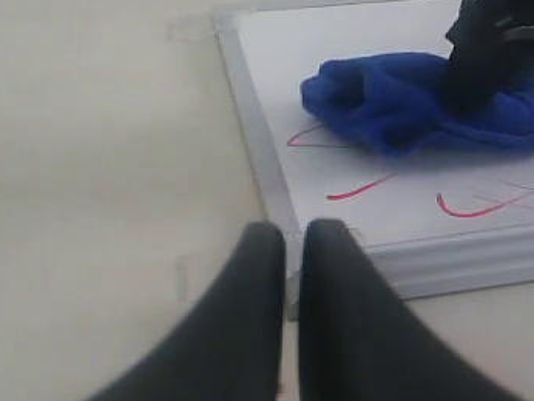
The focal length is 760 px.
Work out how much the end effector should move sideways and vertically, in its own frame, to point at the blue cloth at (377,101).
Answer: Move 4.3 centimetres right and 7.1 centimetres down.
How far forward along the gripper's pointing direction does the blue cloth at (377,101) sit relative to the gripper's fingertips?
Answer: The blue cloth at (377,101): 29.3 centimetres.
